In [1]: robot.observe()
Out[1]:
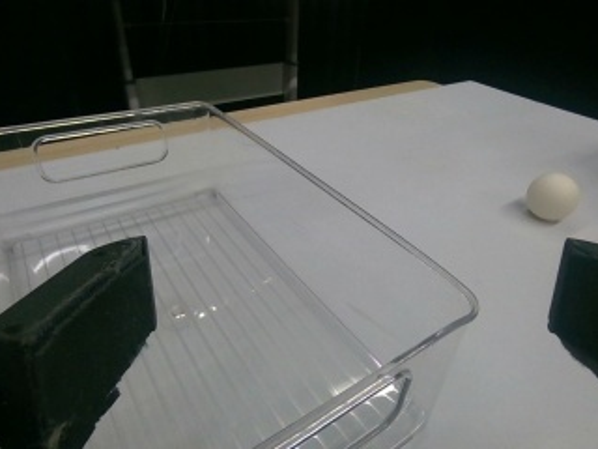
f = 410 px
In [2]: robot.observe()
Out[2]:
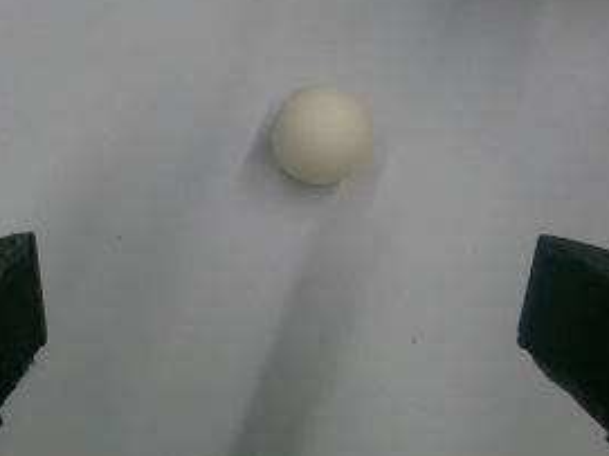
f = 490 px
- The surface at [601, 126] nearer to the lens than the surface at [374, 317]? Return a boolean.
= False
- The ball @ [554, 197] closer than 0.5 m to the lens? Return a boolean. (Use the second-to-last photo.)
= True
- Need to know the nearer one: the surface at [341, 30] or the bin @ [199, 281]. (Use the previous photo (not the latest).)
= bin @ [199, 281]
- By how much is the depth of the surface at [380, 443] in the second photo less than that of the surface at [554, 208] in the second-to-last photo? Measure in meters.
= 0.140
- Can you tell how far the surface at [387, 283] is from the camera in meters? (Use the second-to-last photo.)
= 0.196
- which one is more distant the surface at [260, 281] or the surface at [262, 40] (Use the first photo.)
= surface at [262, 40]
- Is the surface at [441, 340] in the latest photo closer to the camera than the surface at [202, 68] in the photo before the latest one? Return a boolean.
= True
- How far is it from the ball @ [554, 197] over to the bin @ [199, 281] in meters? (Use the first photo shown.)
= 0.285
